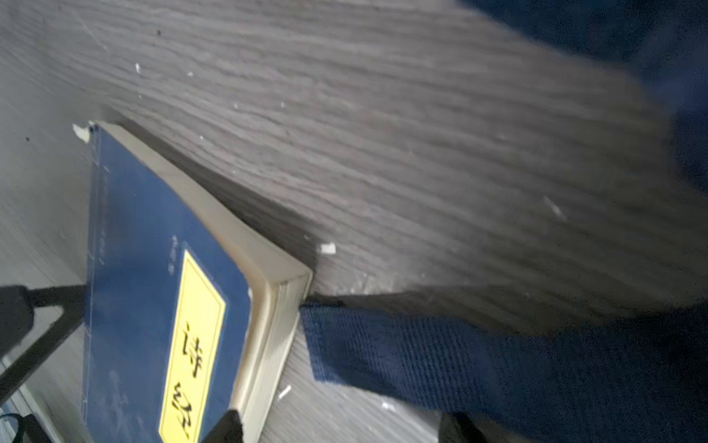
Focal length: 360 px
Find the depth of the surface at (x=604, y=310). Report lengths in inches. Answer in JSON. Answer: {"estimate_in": 3.0}
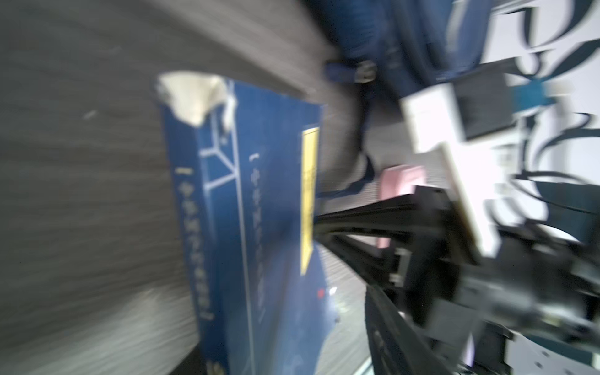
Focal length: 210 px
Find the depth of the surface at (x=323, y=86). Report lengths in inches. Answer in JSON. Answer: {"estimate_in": 6.8}
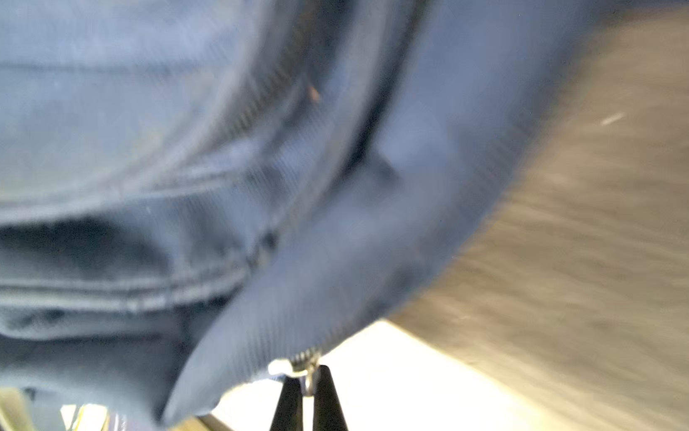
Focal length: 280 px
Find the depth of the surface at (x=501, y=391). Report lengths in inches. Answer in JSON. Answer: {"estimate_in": 4.2}
